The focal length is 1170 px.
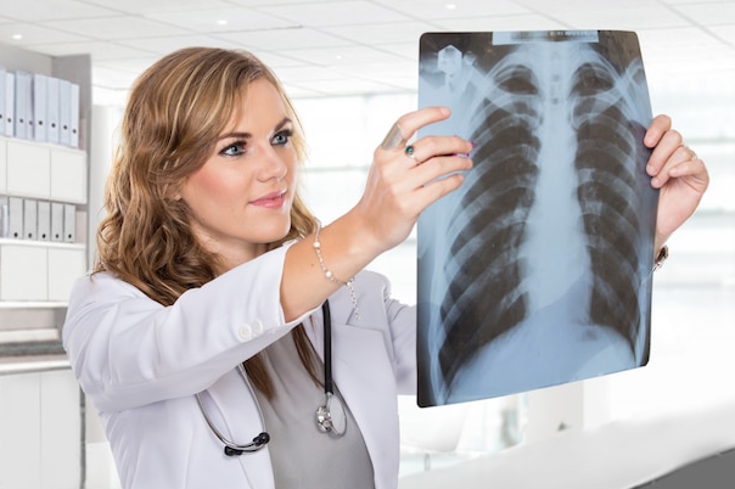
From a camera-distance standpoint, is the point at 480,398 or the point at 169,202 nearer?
the point at 480,398

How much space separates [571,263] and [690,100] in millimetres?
8558

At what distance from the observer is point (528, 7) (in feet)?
20.9

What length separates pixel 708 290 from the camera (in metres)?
9.31

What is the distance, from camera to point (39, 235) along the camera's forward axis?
6.17 meters

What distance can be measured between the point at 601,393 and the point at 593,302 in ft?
20.3

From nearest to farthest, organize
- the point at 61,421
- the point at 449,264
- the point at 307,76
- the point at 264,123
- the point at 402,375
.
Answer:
the point at 449,264 < the point at 264,123 < the point at 402,375 < the point at 61,421 < the point at 307,76

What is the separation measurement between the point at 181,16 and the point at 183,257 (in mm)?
5358

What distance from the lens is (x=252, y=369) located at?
128cm

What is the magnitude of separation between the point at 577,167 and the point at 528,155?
0.21 ft

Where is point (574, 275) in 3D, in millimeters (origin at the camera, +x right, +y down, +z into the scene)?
(203, 30, 1144)

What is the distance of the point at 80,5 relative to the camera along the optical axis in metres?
6.17

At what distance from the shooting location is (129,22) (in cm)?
666

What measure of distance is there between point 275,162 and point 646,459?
900mm

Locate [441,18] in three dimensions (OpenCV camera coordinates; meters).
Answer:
(0.42, -1.28, 6.62)

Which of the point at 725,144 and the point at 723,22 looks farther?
the point at 725,144

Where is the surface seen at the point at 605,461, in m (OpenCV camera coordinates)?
(0.41, 0.37, 2.00)

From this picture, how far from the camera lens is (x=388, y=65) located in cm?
834

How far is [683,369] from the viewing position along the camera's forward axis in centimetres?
867

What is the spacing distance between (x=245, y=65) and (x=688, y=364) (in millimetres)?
7965

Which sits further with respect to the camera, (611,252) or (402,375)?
(402,375)

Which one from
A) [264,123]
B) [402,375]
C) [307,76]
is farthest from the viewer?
[307,76]

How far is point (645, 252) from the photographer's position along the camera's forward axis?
1211 millimetres
